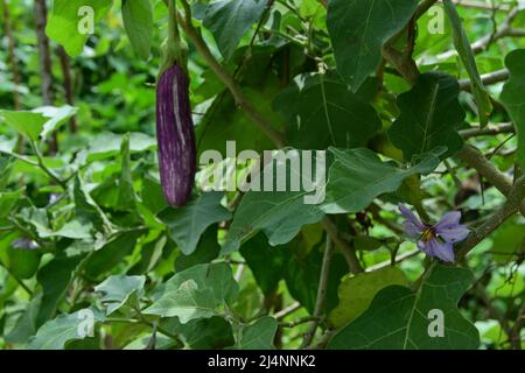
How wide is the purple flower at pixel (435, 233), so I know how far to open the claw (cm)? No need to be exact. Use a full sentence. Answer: Side to side, the width of the purple flower at pixel (435, 233) is about 6 cm.
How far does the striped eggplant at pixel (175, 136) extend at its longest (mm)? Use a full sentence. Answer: At full length, the striped eggplant at pixel (175, 136) measures close to 147 mm.
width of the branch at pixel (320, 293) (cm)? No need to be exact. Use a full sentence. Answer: The branch at pixel (320, 293) has a width of 1 cm.
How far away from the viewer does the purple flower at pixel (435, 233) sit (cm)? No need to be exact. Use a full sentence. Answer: Looking through the camera, the purple flower at pixel (435, 233) is about 123 cm away.
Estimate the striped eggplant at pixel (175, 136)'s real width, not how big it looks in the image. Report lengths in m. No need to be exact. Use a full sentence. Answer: Width-wise, the striped eggplant at pixel (175, 136) comes in at 0.04 m.
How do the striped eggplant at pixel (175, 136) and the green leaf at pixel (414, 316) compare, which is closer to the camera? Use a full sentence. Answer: Comparing the striped eggplant at pixel (175, 136) and the green leaf at pixel (414, 316), the smaller distance from the camera belongs to the green leaf.
